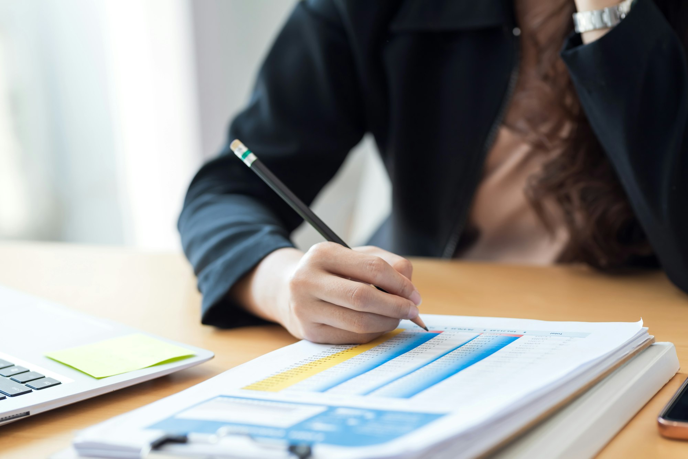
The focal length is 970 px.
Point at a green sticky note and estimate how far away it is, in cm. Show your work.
Pixel: (119, 355)
Endpoints: (45, 355), (191, 351)
Size in the image = √((191 - 45)² + (355 - 351)²) = 146 px
Real size ≈ 9.0 cm
Distance from the camera = focal length · real size / size in the image = 970 · 9.0 / 146 = 59.8 cm
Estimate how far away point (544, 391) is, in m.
0.480
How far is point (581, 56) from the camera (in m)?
0.762
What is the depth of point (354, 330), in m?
0.591
